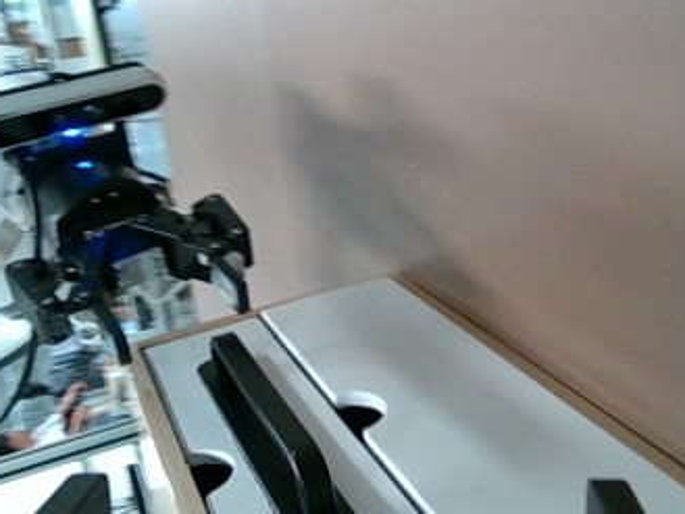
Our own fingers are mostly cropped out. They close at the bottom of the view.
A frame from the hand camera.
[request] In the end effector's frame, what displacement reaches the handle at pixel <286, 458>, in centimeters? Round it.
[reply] left: 4; down: 7; forward: 17
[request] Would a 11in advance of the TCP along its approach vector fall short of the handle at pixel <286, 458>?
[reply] no
